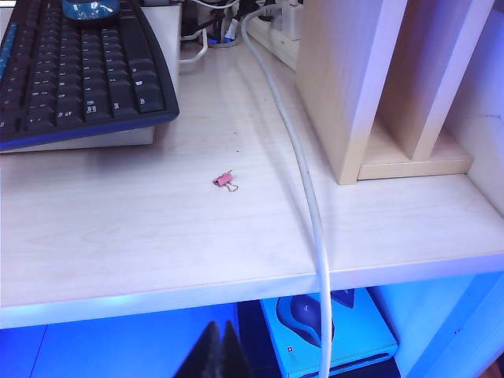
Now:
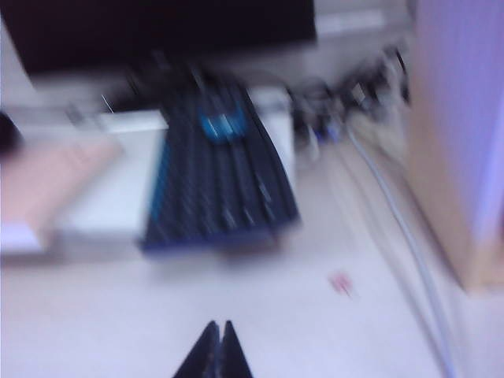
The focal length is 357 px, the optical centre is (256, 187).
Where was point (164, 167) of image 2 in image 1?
[9, 49]
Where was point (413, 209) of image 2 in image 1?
[299, 111]
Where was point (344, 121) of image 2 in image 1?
[239, 20]
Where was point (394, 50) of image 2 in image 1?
out of view
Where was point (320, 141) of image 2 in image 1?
[212, 41]
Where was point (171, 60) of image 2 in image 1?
out of view
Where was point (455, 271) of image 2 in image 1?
[331, 165]
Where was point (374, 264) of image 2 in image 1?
[257, 161]
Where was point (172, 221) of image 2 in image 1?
[15, 109]
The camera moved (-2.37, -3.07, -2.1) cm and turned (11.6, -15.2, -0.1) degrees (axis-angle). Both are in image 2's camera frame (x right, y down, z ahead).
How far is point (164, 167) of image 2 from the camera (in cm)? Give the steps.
In image 1: (9, 49)
Lens distortion: small
With the camera's turn undone = (9, 49) rotated by (-11.6, 15.2, 0.1) degrees = (138, 139)
Shift in y = 139 - 167 = -28 px
Pixels from centre = 139 - 187 = -48 px
Depth = (focal length * move down - pixels from centre * move ahead) / shift = (357 * (-3.07) - (-48) * (-2.1)) / (-28) = (-1095.99 - 100.8) / (-28) = -1196.79 / (-28) = 42.7 cm
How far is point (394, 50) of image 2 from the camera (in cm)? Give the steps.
In image 1: out of view, so can't triangulate
Depth by eye: about 64.3 cm
